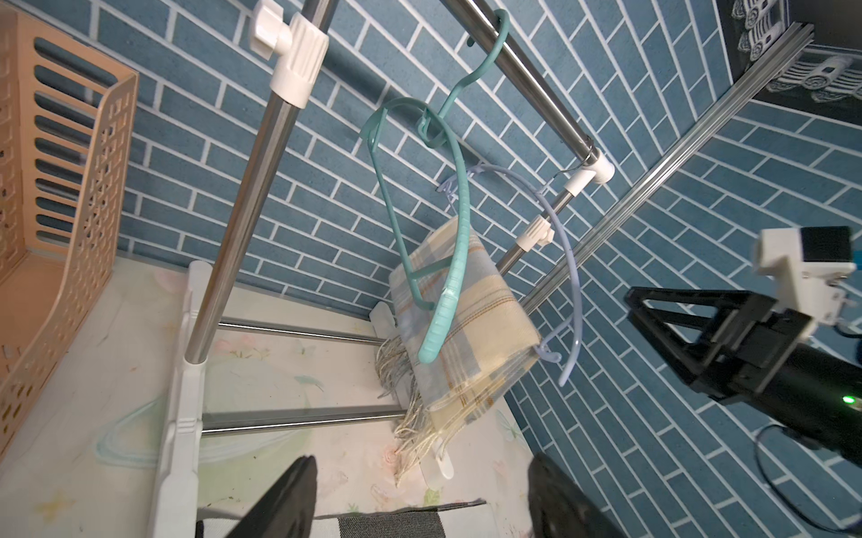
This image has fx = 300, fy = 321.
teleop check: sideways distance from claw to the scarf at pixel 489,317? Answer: 9.2 centimetres right, approximately.
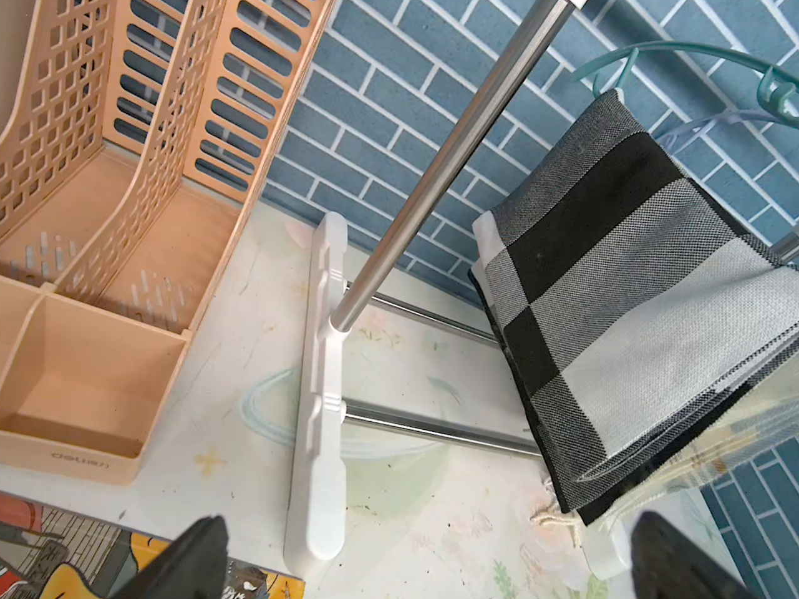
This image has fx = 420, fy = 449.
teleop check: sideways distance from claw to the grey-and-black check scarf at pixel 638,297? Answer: 18.3 centimetres right, approximately.
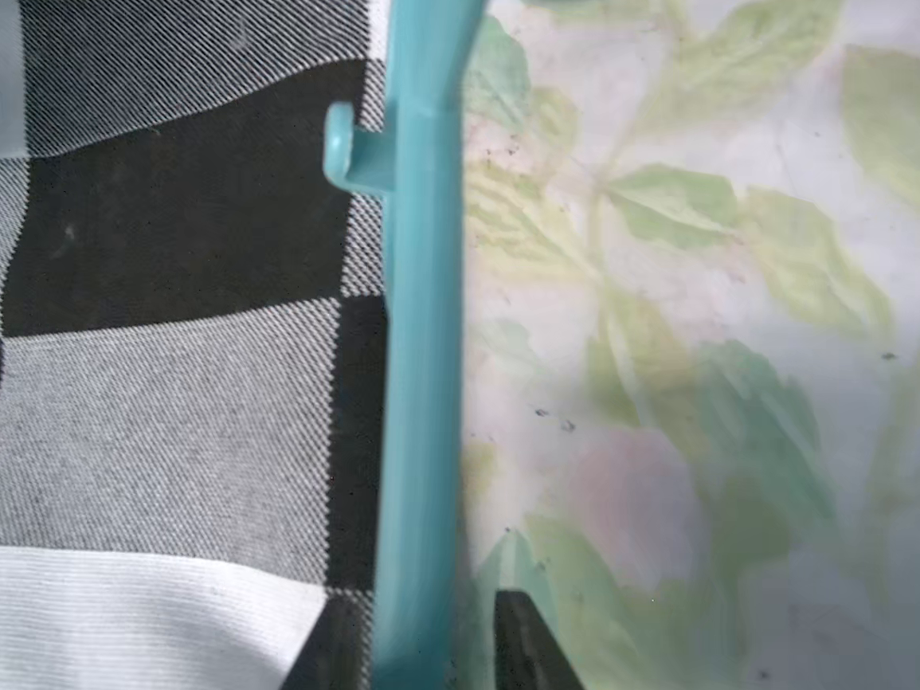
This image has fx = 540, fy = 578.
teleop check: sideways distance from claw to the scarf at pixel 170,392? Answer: 8.4 centimetres left, approximately.
